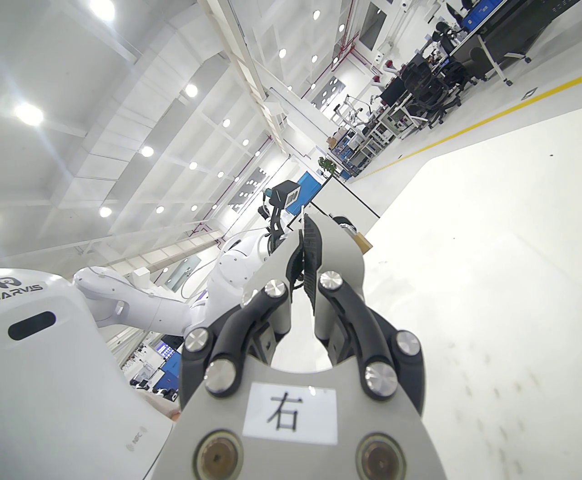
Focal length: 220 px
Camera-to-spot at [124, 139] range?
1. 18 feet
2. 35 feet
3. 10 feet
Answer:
3
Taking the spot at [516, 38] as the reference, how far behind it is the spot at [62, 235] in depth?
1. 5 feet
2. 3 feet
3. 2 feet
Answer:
1
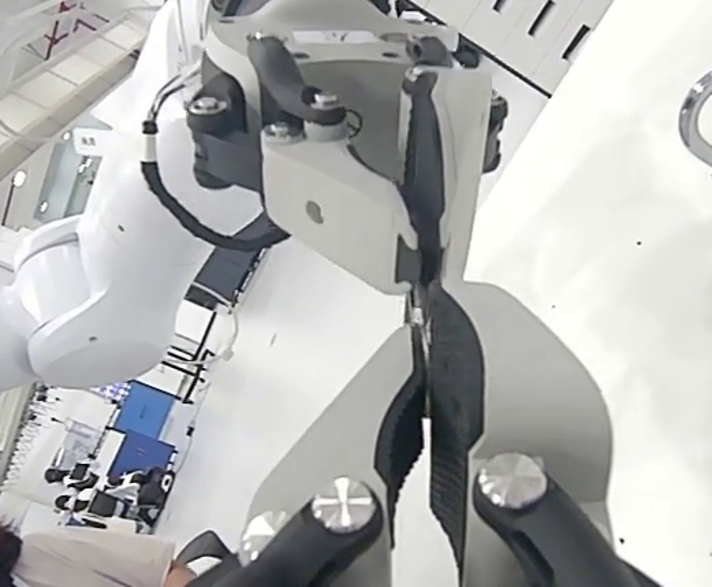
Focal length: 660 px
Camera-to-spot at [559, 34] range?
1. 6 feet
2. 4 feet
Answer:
1
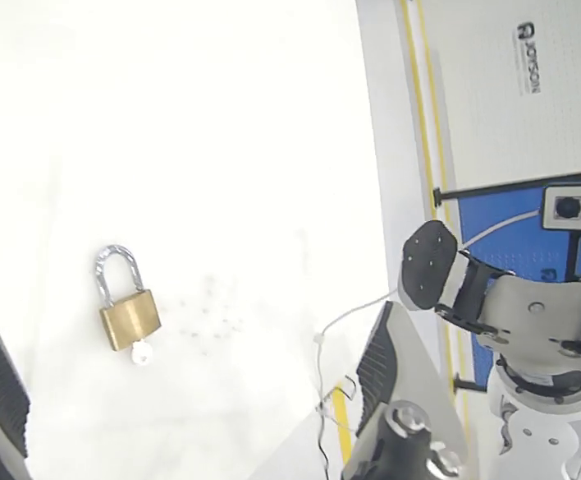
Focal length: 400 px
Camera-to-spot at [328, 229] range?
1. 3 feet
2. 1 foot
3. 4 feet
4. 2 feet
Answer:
4
